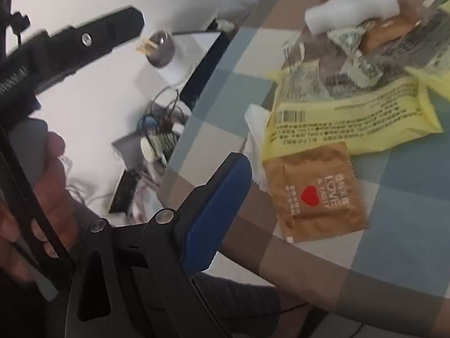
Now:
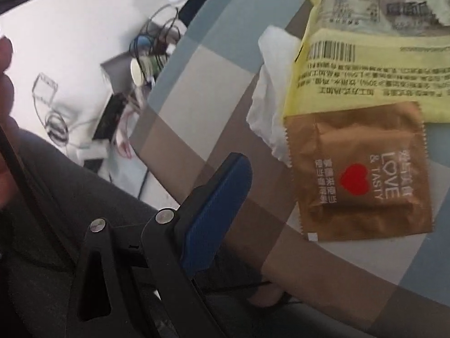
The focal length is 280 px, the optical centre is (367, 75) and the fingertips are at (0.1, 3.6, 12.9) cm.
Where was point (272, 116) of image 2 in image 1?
[257, 163]
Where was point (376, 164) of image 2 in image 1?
[321, 184]
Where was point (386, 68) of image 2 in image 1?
[325, 123]
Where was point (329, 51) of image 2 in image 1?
[287, 117]
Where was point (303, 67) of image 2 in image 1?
[272, 129]
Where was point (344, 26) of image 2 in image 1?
[296, 99]
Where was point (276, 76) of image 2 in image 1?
[258, 137]
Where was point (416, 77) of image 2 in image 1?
[345, 126]
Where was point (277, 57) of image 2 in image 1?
[257, 125]
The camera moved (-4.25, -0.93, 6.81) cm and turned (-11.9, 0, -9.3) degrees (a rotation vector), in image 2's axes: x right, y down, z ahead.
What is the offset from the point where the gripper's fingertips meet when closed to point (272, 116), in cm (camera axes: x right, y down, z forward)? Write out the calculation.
Same point in image 1: (257, 163)
Lens distortion: too large to triangulate
Estimated depth ≈ 13.6 cm
Right of the camera ≈ -4.8 cm
Down from the camera ≈ 2.1 cm
From the fingertips = (right, down, depth) − fingertips = (-4.8, 2.1, 13.6) − (0.1, 3.6, 12.9) = (-4.9, -1.5, 0.7) cm
Is that point where the fingertips would close? maybe
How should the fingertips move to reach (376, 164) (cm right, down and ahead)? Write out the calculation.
Same point in image 1: (321, 184)
Lens distortion: small
With the camera's turn undone = (321, 184) rotated by (11.9, 0, 9.3) degrees = (312, 113)
Shift in x = 312 − 376 = -64 px
Pixels from centre = 312 − 367 = -55 px
Depth = (focal length × move right − pixels from centre × move ahead) ÷ shift = (280 × (-4.25) − (-55) × 6.81) ÷ (-64) = (-1190 − (-374.55)) ÷ (-64) = -815.45 ÷ (-64) = 12.7 cm
Right of the camera ≈ 0.4 cm
Down from the camera ≈ 4.2 cm
From the fingertips = (right, down, depth) − fingertips = (0.4, 4.2, 12.7) − (0.1, 3.6, 12.9) = (0.3, 0.6, -0.2) cm
Is that point where the fingertips would close? yes
